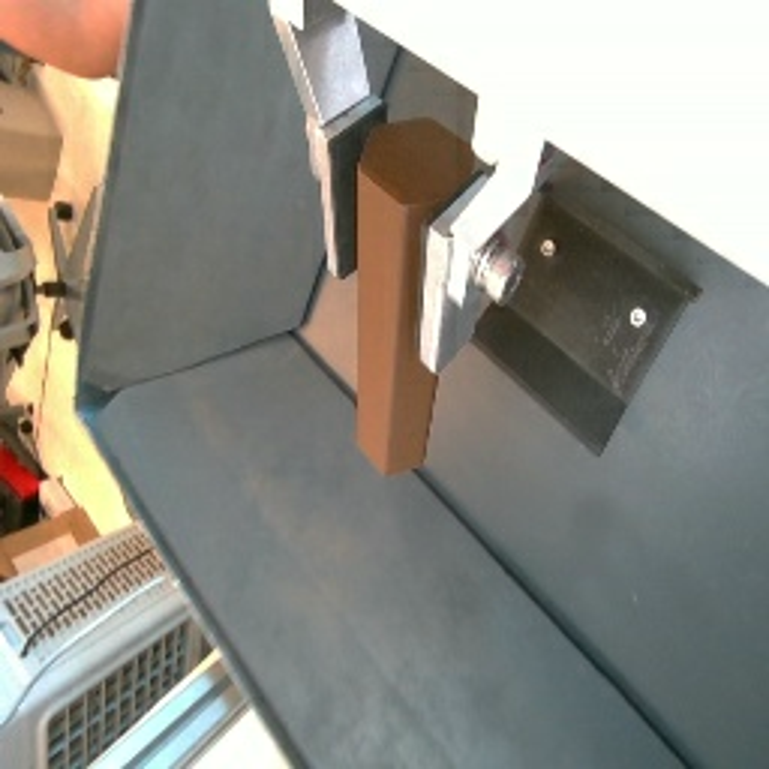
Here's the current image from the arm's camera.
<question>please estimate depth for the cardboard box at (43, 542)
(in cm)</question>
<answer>About 214.0 centimetres.</answer>
